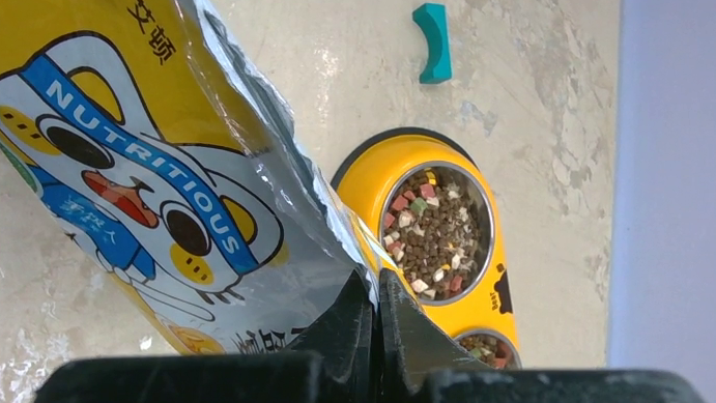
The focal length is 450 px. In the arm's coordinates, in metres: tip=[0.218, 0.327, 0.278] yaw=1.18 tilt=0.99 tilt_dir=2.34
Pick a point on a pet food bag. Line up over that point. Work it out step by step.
Pet food bag: at (94, 65)
Where the gripper would land: (213, 273)
Error right in the image ≈ -0.081 m
Error up in the image ≈ 0.071 m
Image right, in the arm's axes = (cos(yaw), sin(yaw)) = (cos(1.18), sin(1.18)) = (0.381, 0.925)
Image up, in the arm's axes = (-sin(yaw), cos(yaw)) = (-0.925, 0.381)
Move = error right × image right + error up × image up = -0.081 × (0.381, 0.925) + 0.071 × (-0.925, 0.381) = (-0.097, -0.048) m
New position = tip + move = (0.218, 0.327) + (-0.097, -0.048) = (0.121, 0.279) m
Distance to move = √((-0.097)² + (-0.048)²) = 0.108 m
Already lined up (within 0.02 m)? 0.108 ≥ 0.02, so no
